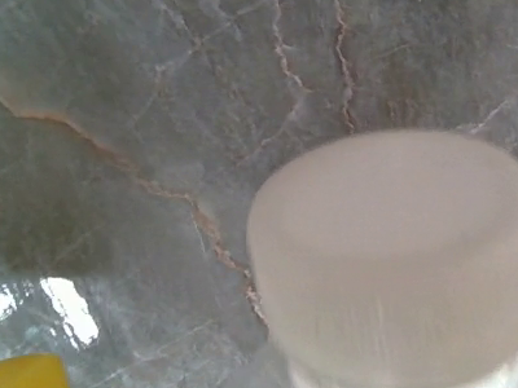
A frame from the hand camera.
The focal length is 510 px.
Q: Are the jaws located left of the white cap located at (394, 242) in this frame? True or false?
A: true
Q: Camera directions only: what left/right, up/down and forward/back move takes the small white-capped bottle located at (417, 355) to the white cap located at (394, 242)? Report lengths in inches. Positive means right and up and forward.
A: [-0.2, +1.0, -0.1]
